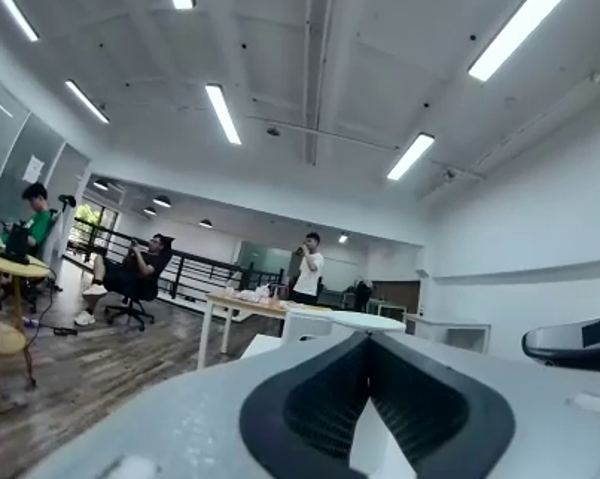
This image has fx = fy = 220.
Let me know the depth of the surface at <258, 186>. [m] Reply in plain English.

Looking through the camera, the surface at <258, 186> is about 4.364 m away.

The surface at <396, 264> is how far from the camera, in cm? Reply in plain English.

Seen from the camera, the surface at <396, 264> lies at a depth of 537.1 cm.

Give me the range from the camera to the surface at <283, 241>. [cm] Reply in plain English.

From the viewpoint of this photo, the surface at <283, 241> is 586.1 cm away.

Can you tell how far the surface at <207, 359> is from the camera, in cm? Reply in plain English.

In this image, the depth of the surface at <207, 359> is roughly 218.6 cm.

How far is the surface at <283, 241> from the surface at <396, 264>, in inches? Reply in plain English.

The real-world distance between the surface at <283, 241> and the surface at <396, 264> is approximately 116.5 in.

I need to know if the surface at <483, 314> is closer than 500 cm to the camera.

Yes.

